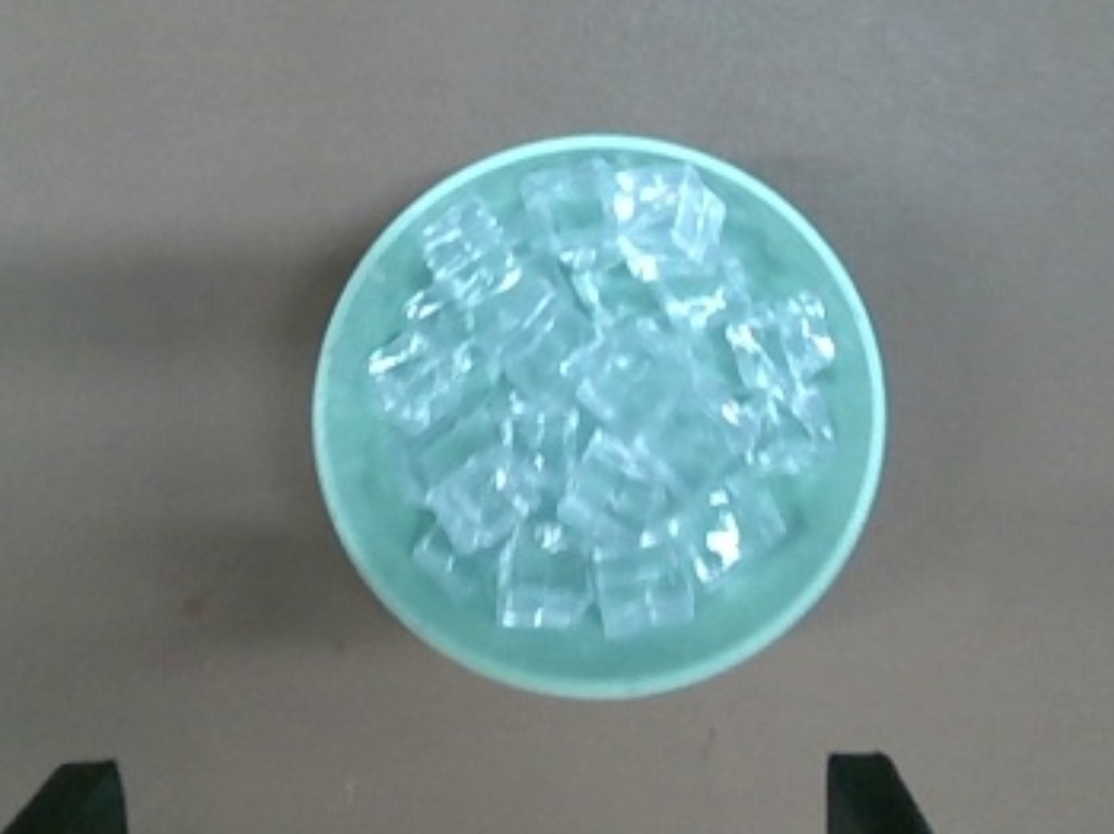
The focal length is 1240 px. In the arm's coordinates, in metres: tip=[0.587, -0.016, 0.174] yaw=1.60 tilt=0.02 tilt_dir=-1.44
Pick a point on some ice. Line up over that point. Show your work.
Ice: at (539, 593)
Where the gripper would land: (518, 510)
Gap right in the picture ≈ 0.004 m
Gap up in the picture ≈ -0.021 m
Picture right, in the arm's axes = (cos(yaw), sin(yaw)) = (cos(1.60), sin(1.60)) = (-0.029, 1.000)
Picture up, in the arm's axes = (-sin(yaw), cos(yaw)) = (-1.000, -0.029)
Move = gap right * picture right + gap up * picture up = 0.004 * (-0.029, 1.000) + (-0.021) * (-1.000, -0.029) = (0.021, 0.005) m
Target = tip + move = (0.587, -0.016) + (0.021, 0.005) = (0.608, -0.011) m
Distance to move = sqrt(0.021^2 + 0.005^2) = 0.022 m
Already lined up (within 0.02 m)? 0.022 >= 0.02, so no
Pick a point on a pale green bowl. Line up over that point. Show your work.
Pale green bowl: at (775, 587)
Where the gripper would land: (518, 510)
Gap right in the picture ≈ 0.062 m
Gap up in the picture ≈ -0.017 m
Picture right, in the arm's axes = (cos(yaw), sin(yaw)) = (cos(1.60), sin(1.60)) = (-0.029, 1.000)
Picture up, in the arm's axes = (-sin(yaw), cos(yaw)) = (-1.000, -0.029)
Move = gap right * picture right + gap up * picture up = 0.062 * (-0.029, 1.000) + (-0.017) * (-1.000, -0.029) = (0.015, 0.062) m
Target = tip + move = (0.587, -0.016) + (0.015, 0.062) = (0.602, 0.046) m
Distance to move = sqrt(0.015^2 + 0.062^2) = 0.064 m
Already lined up (within 0.02 m)? 0.064 >= 0.02, so no
